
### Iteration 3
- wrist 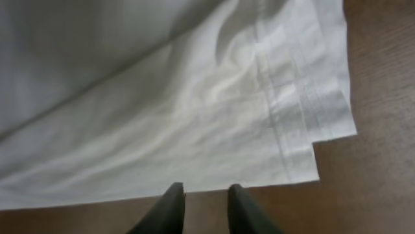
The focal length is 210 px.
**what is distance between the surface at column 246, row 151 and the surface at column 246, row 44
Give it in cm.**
8.1cm


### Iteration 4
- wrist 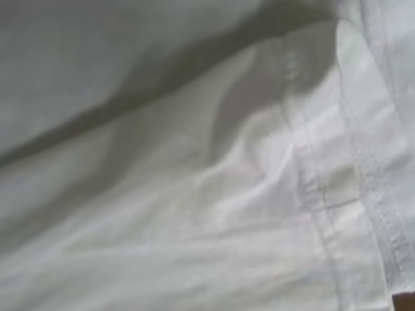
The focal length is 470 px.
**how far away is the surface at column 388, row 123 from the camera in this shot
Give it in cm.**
16.3cm

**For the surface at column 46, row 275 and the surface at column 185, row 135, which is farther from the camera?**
the surface at column 46, row 275

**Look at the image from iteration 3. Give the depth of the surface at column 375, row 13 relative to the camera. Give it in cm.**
11.3cm

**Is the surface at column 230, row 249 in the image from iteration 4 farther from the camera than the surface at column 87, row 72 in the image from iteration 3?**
yes

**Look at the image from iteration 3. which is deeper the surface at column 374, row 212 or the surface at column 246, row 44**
the surface at column 374, row 212

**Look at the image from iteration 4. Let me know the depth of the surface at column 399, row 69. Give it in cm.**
15.6cm

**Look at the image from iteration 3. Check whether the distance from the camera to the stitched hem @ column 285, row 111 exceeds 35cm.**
no

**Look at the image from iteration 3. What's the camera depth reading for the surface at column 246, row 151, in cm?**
16.8cm

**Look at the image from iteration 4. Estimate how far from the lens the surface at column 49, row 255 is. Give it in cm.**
22.0cm

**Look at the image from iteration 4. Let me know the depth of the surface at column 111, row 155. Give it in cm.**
19.4cm

